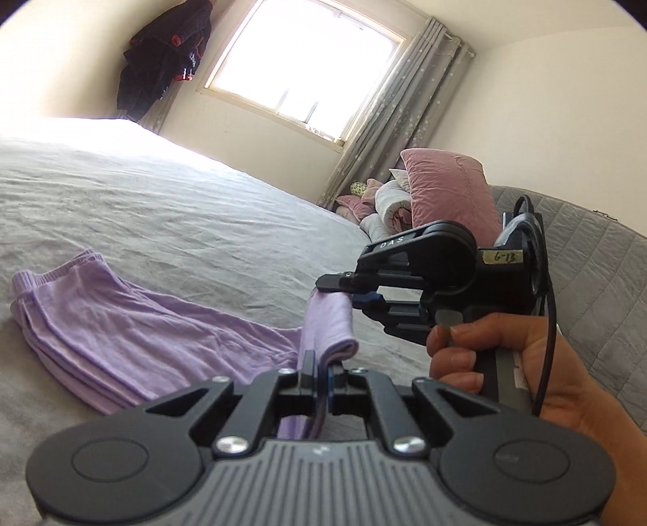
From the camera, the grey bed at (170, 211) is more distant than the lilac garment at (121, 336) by 31 centimeters.
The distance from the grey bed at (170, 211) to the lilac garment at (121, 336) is 38 centimeters.
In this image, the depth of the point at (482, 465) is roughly 5 centimeters.
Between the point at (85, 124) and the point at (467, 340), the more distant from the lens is the point at (85, 124).
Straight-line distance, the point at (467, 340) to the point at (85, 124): 147 centimeters.
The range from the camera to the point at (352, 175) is 247 centimeters.
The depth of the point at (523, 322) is 16 centimeters.
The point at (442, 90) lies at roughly 229 centimeters from the camera.
